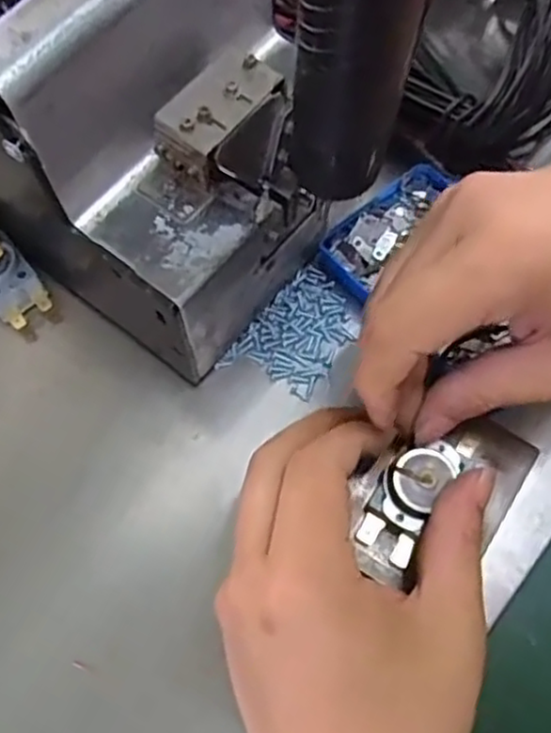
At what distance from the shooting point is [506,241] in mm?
197

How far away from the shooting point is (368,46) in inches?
7.65

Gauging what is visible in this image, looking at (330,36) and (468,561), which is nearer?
(330,36)

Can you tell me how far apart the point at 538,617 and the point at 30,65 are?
286 mm

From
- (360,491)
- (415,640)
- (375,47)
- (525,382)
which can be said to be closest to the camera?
(375,47)

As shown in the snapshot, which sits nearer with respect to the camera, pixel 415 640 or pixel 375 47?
pixel 375 47

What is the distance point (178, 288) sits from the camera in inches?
9.55

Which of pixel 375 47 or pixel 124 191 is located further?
pixel 124 191

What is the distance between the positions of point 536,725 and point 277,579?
15.2 cm

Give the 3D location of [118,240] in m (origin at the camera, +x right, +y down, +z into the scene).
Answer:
(-0.058, -0.047, 0.250)

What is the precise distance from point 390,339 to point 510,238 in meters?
0.044

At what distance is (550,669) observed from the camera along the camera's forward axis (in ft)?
0.948

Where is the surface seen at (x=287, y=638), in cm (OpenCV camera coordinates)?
(0.3, 8.2, 20.4)

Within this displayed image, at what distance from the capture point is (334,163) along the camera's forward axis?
0.231m

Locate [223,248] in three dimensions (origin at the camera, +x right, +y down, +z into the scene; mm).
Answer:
(-19, -43, 248)

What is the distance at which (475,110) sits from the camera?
323 mm

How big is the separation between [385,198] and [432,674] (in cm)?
21.5

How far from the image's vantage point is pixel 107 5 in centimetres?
21.0

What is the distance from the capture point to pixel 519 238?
0.198 m

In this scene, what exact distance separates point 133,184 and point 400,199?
138 mm

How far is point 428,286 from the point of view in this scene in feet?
0.669

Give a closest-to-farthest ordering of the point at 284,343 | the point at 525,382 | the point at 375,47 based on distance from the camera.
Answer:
the point at 375,47 < the point at 525,382 < the point at 284,343

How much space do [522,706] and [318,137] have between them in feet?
0.781
